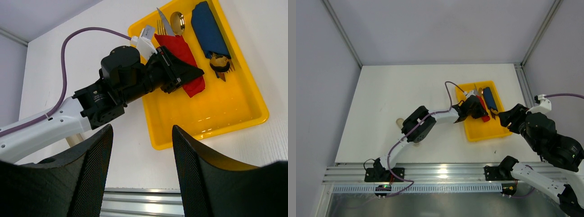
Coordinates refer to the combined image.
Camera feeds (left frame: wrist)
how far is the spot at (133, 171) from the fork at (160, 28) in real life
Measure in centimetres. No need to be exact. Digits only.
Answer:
41
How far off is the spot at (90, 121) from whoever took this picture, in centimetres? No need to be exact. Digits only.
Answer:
33
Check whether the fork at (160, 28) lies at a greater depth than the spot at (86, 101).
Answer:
yep
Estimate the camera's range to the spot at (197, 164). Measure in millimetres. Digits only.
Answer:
81
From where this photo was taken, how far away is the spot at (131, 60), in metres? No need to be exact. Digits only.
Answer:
0.31
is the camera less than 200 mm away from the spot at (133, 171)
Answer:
nope
